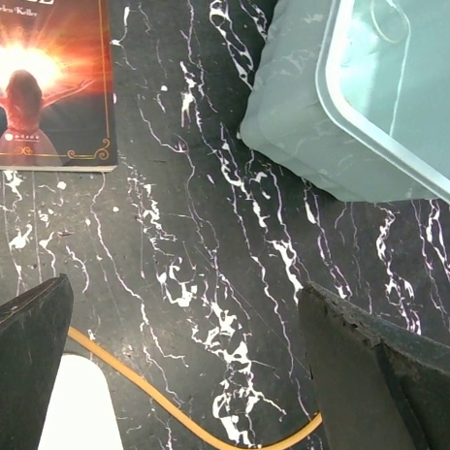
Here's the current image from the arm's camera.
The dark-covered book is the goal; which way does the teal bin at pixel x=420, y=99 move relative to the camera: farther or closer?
closer
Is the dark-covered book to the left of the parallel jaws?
yep
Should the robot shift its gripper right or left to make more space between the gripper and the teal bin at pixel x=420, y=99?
left
